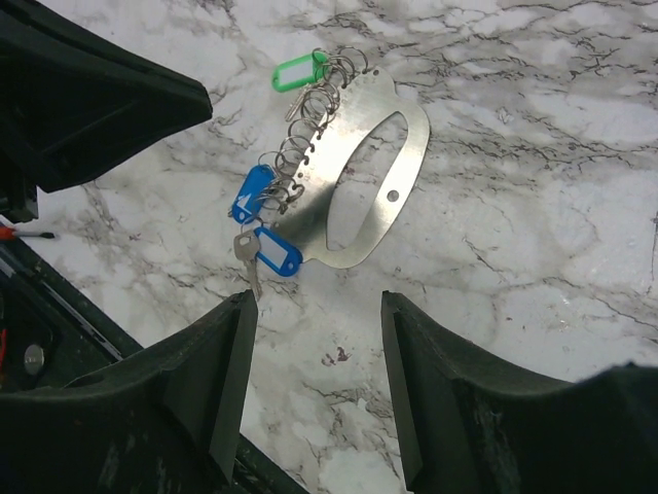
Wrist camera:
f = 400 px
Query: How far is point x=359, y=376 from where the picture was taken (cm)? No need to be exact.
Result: approx. 26 centimeters
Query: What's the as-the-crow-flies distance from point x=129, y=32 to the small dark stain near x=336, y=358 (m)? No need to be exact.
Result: approx. 0.38 meters
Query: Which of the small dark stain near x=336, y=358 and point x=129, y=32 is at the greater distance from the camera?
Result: point x=129, y=32
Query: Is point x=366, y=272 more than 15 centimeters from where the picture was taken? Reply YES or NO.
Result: YES
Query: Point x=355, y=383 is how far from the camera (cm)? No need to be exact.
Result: approx. 26 centimeters
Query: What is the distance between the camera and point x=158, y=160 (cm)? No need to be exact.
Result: approx. 36 centimeters
